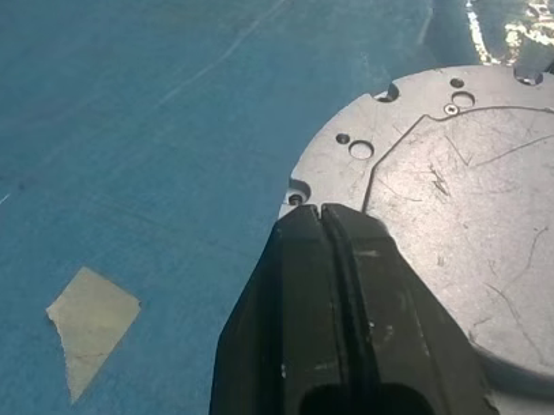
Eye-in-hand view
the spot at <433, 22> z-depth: 9.2 in.
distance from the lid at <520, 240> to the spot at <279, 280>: 2.1 in.
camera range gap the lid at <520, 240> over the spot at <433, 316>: 1.2 in.
